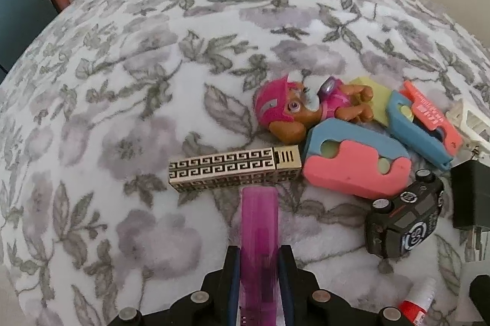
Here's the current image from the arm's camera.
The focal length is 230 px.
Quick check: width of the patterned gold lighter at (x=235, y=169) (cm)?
Roughly 2.1 cm.

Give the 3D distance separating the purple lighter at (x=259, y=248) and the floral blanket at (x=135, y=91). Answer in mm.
Roughly 174 mm.

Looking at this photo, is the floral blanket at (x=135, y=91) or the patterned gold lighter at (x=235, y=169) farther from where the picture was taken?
The floral blanket.

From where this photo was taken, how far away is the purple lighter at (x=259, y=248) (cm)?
Roughly 11.7 cm.

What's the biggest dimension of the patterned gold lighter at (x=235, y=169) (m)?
Roughly 0.080 m.

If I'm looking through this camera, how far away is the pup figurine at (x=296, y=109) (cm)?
Roughly 13.4 cm.

